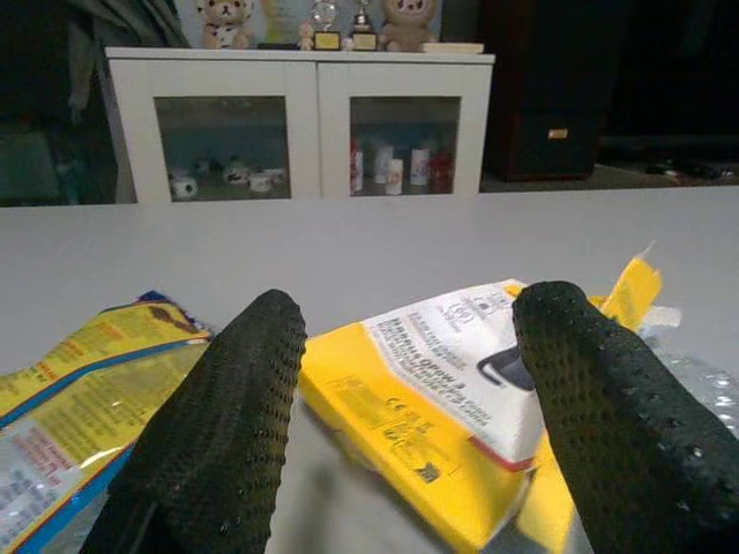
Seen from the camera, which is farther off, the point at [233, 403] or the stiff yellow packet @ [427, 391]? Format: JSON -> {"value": "stiff yellow packet @ [427, 391]"}
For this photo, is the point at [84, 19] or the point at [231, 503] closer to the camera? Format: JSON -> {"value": "point at [231, 503]"}
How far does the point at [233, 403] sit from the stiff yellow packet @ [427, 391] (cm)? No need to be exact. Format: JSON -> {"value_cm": 15}
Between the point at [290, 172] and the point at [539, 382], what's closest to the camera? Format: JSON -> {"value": "point at [539, 382]"}
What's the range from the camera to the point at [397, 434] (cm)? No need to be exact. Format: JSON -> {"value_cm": 18}
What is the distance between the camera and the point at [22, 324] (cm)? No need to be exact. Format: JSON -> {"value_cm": 30}
